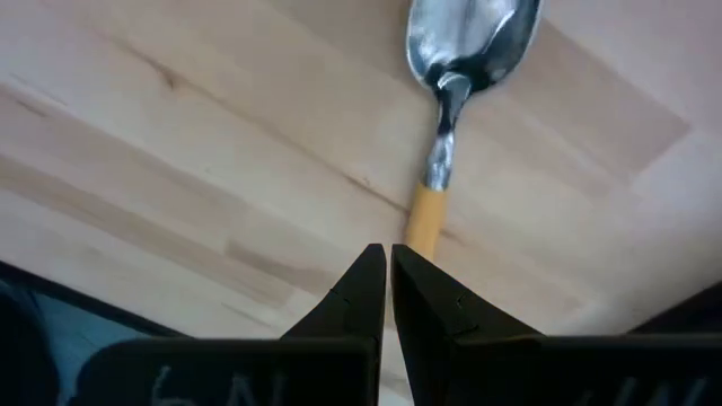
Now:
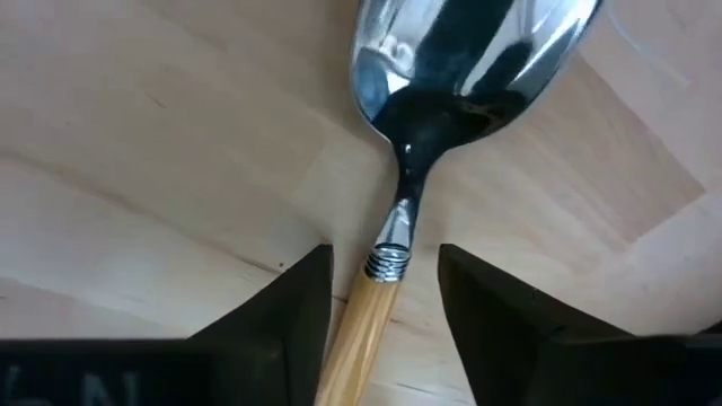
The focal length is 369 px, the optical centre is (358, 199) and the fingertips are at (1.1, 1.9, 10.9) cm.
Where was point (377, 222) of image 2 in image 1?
[428, 150]
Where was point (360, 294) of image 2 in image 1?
[419, 202]
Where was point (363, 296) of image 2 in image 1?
[422, 202]
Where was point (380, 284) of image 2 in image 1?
[432, 193]
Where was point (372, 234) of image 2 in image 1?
[426, 162]
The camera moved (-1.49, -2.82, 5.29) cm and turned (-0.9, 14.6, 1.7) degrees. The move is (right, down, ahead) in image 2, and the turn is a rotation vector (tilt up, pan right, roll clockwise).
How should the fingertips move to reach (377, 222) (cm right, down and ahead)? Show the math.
Match in image 1: (428, 150)
Lens distortion: small
Without the rotation = (428, 150) rotated by (0.9, -14.6, -1.7) degrees = (332, 144)
Shift in y = 144 - 222 = -78 px
Pixels from centre = 144 - 199 = -55 px
Depth = (focal length · move down - pixels from centre · move ahead) / shift = (369 · (-2.82) - (-55) · 5.29) / (-78) = (-1040.58 - (-290.95)) / (-78) = -749.63 / (-78) = 9.6 cm
Right of the camera = (x - centre x) · depth / focal length = (377 - 358) · 9.6 / 369 = 0.5 cm
Down from the camera = (y - centre y) · depth / focal length = (222 - 199) · 9.6 / 369 = 0.6 cm
Offset = (right, down, depth) - fingertips = (0.5, 0.6, 9.6) - (1.1, 1.9, 10.9) = (-0.6, -1.3, -1.3) cm
Between the fingers? maybe
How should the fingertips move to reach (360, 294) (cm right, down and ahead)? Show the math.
Match in image 1: (419, 202)
Lens distortion: small
Without the rotation = (419, 202) rotated by (0.9, -14.6, -1.7) degrees = (324, 196)
Shift in y = 196 - 294 = -98 px
Pixels from centre = 196 - 199 = -3 px
Depth = (focal length · move down - pixels from centre · move ahead) / shift = (369 · (-2.82) - (-3) · 5.29) / (-98) = (-1040.58 - (-15.87)) / (-98) = -1024.71 / (-98) = 10.5 cm
Right of the camera = (x - centre x) · depth / focal length = (360 - 358) · 10.5 / 369 = 0.1 cm
Down from the camera = (y - centre y) · depth / focal length = (294 - 199) · 10.5 / 369 = 2.7 cm
Offset = (right, down, depth) - fingertips = (0.1, 2.7, 10.5) - (1.1, 1.9, 10.9) = (-1.0, 0.8, -0.4) cm
Between the fingers? yes
